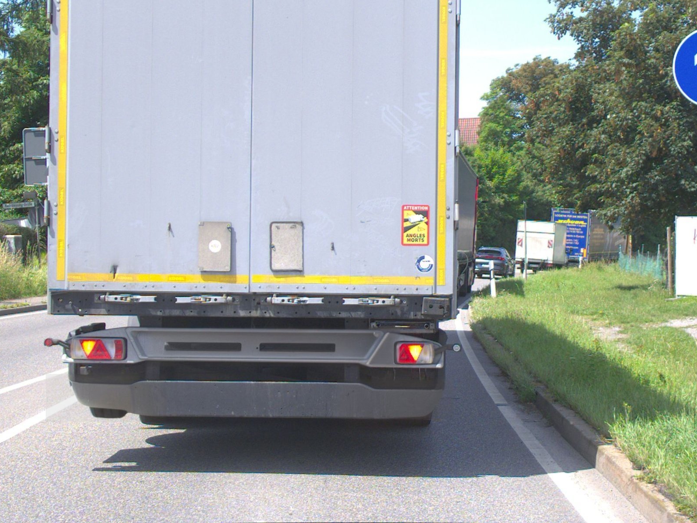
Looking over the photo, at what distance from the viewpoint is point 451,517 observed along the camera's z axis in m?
8.27

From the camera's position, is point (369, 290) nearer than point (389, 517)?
No

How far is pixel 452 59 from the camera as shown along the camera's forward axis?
9116mm

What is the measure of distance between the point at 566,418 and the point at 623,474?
9.63 ft

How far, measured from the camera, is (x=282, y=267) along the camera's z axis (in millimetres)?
9402

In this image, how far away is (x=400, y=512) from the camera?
27.6ft

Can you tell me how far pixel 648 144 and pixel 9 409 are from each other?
25485mm

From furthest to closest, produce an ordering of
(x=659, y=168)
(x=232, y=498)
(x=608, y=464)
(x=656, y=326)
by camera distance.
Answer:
(x=659, y=168), (x=656, y=326), (x=608, y=464), (x=232, y=498)

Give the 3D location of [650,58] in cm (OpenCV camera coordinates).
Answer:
(739, -494, 3653)

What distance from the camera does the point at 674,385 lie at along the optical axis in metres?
13.2

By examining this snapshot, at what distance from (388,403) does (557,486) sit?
1155 mm

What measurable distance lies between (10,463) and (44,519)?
6.48ft

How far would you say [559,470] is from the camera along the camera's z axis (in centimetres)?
992

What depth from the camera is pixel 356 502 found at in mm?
8662

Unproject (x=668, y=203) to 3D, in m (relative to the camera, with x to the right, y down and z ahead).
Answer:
(8.23, -1.49, 38.36)

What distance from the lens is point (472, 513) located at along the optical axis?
8.35m

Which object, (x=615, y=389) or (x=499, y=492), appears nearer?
(x=499, y=492)

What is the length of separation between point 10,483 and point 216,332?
2.79 meters

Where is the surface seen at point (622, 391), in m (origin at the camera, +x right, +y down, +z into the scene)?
(2.32, 1.09, 12.65)

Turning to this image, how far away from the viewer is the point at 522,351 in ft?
59.9

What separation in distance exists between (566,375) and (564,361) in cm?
193

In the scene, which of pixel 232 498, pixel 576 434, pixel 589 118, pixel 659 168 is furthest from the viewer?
pixel 589 118

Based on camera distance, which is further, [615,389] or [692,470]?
[615,389]
